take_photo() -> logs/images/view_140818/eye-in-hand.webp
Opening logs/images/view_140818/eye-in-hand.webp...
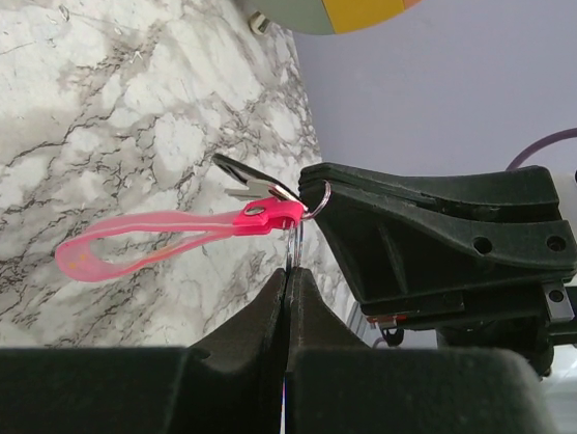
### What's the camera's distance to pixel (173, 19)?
339 mm

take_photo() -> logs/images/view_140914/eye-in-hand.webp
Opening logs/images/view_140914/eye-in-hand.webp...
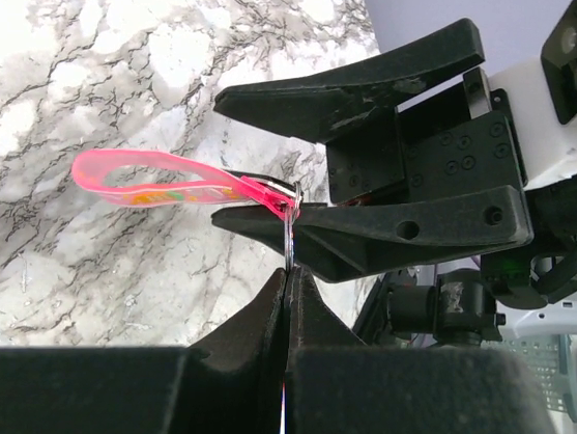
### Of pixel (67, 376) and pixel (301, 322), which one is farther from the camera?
pixel (301, 322)

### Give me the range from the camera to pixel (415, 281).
599 mm

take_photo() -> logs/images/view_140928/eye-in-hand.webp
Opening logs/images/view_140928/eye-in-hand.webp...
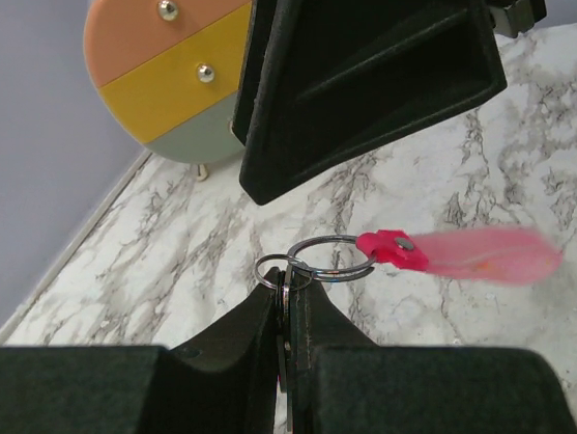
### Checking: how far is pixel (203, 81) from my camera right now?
475 mm

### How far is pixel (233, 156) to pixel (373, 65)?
495 mm

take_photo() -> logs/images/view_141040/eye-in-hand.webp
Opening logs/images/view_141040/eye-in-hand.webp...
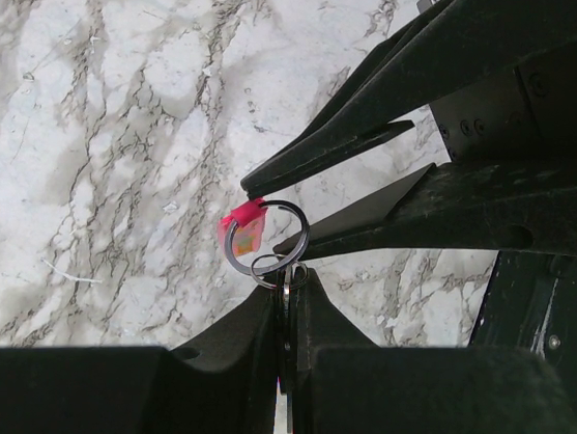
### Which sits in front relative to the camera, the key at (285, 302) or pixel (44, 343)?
the key at (285, 302)

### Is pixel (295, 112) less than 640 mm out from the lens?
yes

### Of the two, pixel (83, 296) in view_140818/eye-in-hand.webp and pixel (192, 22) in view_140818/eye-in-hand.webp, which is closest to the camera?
pixel (83, 296) in view_140818/eye-in-hand.webp

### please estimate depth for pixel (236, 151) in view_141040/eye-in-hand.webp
339 mm

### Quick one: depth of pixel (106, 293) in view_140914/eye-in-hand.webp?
247 mm

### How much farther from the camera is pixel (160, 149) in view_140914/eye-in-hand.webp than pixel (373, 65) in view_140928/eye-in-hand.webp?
184 mm

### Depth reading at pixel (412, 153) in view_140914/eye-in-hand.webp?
199 mm

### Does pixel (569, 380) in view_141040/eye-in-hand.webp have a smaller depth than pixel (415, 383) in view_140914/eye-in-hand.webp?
no

